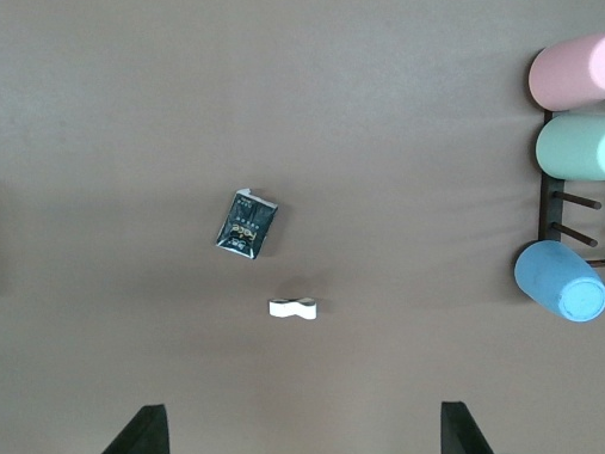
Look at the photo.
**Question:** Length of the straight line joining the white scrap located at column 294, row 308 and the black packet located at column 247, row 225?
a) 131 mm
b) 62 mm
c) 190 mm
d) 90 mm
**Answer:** a) 131 mm

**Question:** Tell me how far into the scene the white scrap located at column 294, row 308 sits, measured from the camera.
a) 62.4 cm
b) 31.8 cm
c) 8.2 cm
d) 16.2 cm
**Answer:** a) 62.4 cm

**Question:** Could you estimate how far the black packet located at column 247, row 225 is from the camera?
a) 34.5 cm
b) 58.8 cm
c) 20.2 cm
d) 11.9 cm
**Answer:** b) 58.8 cm

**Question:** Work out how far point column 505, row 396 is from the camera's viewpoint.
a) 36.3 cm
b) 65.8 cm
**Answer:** b) 65.8 cm

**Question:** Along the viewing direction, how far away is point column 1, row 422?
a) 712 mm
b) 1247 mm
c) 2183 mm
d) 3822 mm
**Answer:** a) 712 mm

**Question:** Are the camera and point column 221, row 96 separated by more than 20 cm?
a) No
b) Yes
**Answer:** b) Yes

